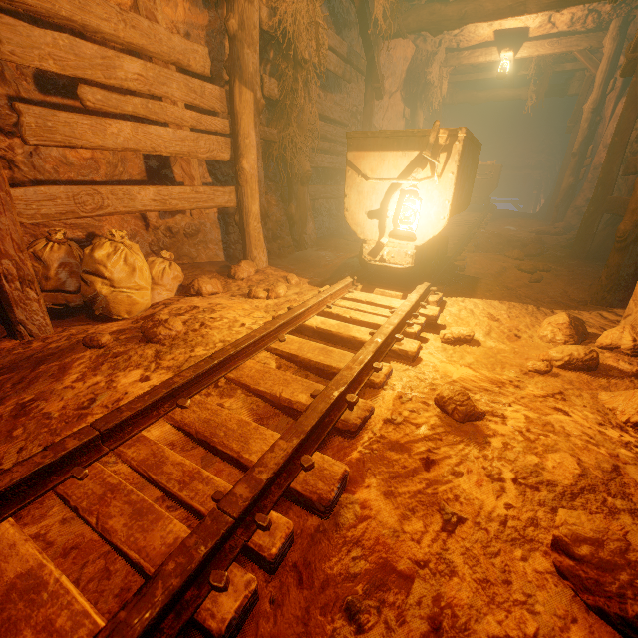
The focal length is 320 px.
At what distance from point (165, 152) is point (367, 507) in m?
3.54

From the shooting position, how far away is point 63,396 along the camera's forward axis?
1.63 meters

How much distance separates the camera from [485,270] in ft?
14.9

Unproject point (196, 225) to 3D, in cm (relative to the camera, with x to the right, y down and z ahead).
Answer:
(-164, -125, 428)

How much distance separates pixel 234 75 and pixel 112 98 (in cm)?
141

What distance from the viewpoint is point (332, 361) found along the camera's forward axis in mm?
2010

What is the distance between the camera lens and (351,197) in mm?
3098

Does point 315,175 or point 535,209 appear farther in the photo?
point 535,209

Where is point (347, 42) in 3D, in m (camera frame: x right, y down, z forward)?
(0.55, -5.39, 6.21)

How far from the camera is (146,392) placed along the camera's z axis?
1526 mm

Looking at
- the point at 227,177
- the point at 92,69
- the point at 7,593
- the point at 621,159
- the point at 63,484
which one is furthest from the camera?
the point at 621,159

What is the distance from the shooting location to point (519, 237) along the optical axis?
274 inches

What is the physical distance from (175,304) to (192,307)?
0.33 metres

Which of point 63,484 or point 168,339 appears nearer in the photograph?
point 63,484

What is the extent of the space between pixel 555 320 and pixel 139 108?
408 centimetres

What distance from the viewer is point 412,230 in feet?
8.71

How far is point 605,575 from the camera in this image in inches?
31.9

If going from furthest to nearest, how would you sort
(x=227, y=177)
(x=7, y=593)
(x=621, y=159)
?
(x=621, y=159), (x=227, y=177), (x=7, y=593)

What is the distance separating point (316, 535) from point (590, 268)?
597 centimetres

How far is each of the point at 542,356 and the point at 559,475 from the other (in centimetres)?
136

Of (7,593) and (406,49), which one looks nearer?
(7,593)

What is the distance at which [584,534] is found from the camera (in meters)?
0.89

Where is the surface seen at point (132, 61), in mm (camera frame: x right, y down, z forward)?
(-1606, -2214, 2740)
